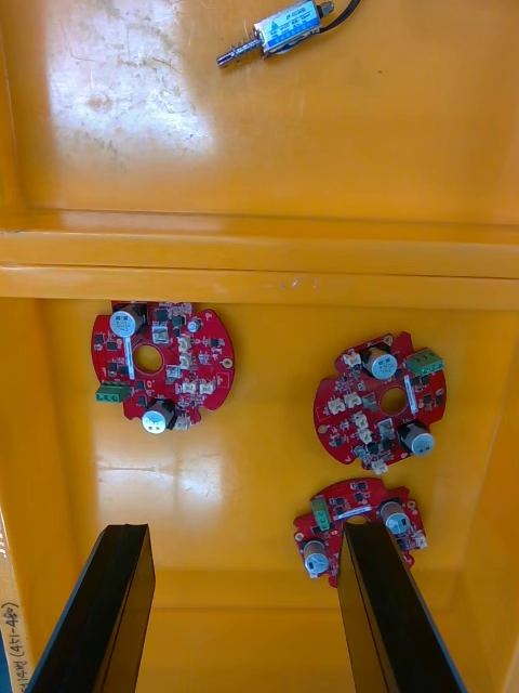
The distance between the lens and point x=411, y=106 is 226 millimetres.
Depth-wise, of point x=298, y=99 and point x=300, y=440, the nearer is point x=298, y=99.
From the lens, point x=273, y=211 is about 242 millimetres away.
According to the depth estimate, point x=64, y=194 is 238 millimetres from the camera.
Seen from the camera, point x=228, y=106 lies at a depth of 224 millimetres.
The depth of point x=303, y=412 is 283 millimetres.
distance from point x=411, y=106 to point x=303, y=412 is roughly 189 millimetres
